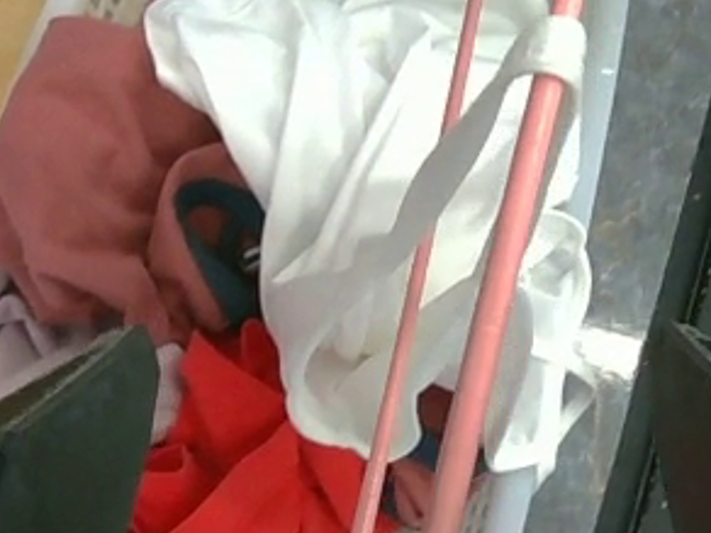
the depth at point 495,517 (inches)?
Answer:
Roughly 15.4 in
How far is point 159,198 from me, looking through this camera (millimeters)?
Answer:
Roughly 413 mm
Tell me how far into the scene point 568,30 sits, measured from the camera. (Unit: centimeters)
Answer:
Roughly 12.4 cm
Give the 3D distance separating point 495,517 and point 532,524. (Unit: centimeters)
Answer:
Roughly 10.8 cm
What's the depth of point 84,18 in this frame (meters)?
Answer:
Roughly 0.431 m
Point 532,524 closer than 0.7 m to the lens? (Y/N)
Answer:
Y
